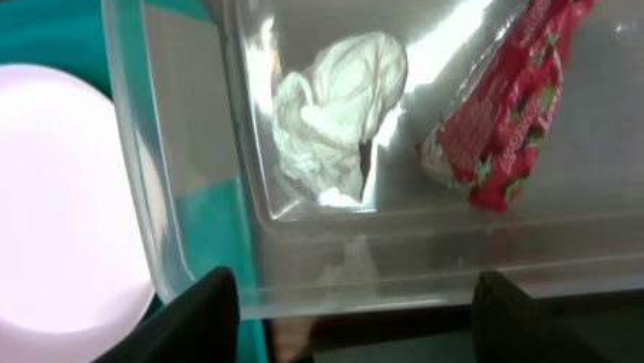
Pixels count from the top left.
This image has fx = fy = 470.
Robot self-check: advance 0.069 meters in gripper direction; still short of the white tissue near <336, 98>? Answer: yes
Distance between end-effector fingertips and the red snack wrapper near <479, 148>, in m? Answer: 0.13 meters
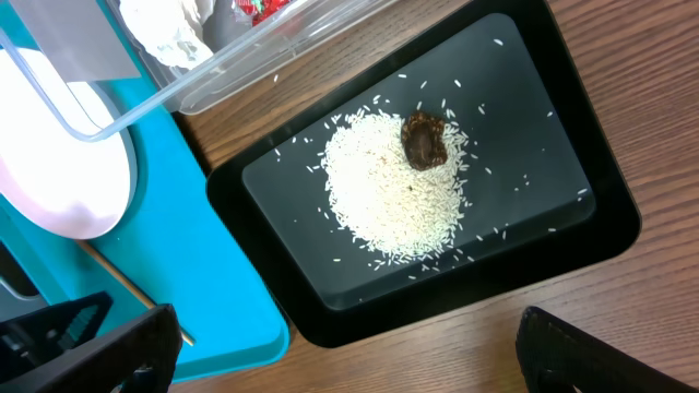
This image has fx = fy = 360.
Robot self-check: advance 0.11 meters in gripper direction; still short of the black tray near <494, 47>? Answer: yes
